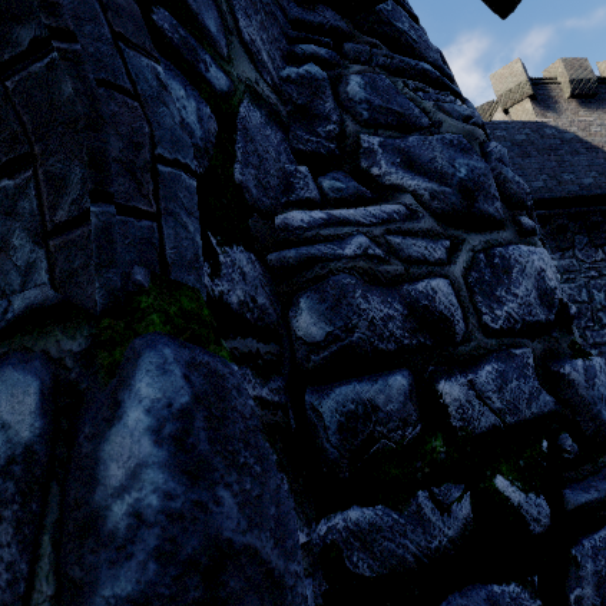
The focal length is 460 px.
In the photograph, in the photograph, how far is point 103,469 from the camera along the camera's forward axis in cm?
81

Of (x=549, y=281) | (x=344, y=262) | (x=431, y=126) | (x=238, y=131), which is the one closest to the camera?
(x=344, y=262)

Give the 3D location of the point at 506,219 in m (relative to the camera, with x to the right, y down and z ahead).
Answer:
(1.04, -0.42, 2.20)

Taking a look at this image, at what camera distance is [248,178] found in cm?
164

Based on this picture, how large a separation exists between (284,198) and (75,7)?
0.98 metres

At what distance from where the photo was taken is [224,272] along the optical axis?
1.35 metres

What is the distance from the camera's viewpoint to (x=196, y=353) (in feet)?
3.19

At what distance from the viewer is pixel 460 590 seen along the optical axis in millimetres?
1419

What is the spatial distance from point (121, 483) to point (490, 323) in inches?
57.9

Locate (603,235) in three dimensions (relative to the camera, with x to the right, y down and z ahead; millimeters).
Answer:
(7959, -1776, 11132)

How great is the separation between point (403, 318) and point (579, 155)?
12756mm

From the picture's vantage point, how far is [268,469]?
0.94 m

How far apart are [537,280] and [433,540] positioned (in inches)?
48.8

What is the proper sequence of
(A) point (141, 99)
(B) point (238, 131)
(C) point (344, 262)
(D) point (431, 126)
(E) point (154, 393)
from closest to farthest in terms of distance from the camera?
(E) point (154, 393) → (A) point (141, 99) → (C) point (344, 262) → (B) point (238, 131) → (D) point (431, 126)

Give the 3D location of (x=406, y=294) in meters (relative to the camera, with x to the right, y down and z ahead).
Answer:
(0.39, -0.03, 1.67)

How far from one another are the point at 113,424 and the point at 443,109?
2337mm

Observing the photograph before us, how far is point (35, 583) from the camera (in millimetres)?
802

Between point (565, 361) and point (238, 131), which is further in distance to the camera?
point (565, 361)

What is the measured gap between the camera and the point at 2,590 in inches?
32.7

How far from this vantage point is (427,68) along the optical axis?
282cm

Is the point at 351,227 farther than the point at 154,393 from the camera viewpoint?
Yes

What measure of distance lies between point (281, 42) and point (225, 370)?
2.06 m
